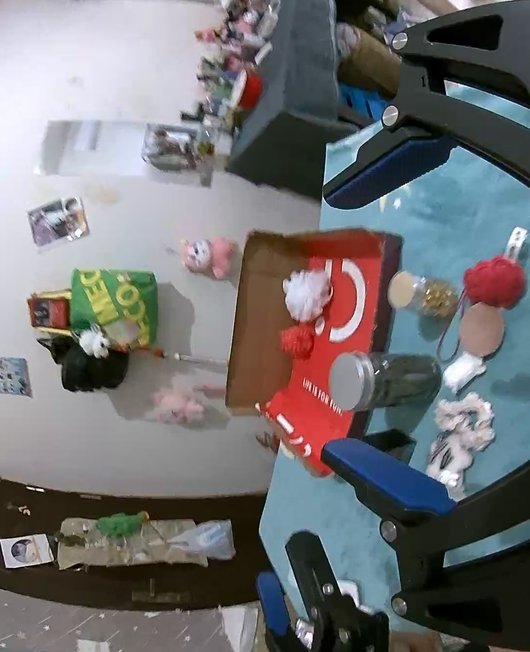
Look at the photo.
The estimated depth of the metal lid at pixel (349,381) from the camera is 276 mm.
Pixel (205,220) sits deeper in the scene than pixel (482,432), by 1127 mm.
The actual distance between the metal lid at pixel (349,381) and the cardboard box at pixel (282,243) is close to 375 mm.
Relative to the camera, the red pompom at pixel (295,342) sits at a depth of 555 mm.
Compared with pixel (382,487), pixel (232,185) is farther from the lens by 1278 mm.
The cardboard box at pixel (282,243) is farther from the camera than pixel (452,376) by 312 mm.
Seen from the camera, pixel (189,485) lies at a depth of 1622 mm.
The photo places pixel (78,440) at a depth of 1338 mm.
